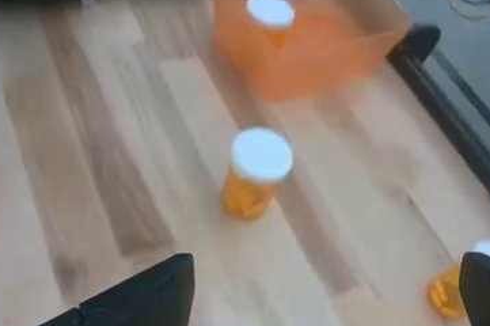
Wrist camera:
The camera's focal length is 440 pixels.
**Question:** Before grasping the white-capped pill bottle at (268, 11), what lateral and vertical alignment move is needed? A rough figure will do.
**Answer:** 29 millimetres to the left and 72 millimetres up, then it's aligned.

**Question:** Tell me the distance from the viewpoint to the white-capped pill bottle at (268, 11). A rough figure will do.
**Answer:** It's roughly 401 millimetres from the lens.

